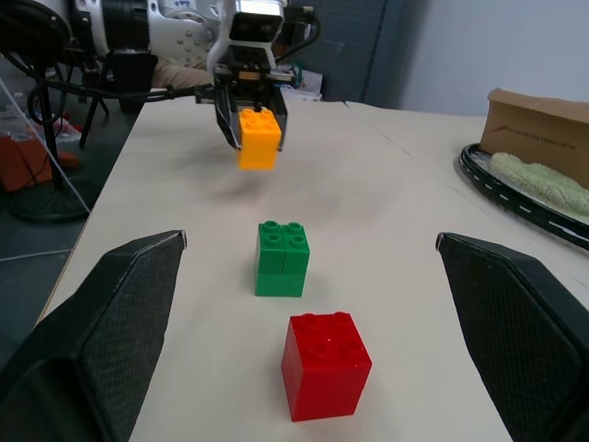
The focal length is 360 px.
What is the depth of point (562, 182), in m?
0.43
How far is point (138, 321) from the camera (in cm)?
7.0
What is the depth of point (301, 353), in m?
0.15
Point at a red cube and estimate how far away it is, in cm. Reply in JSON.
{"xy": [326, 359], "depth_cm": 15.1}
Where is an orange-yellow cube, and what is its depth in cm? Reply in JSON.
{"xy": [260, 129], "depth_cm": 30.4}
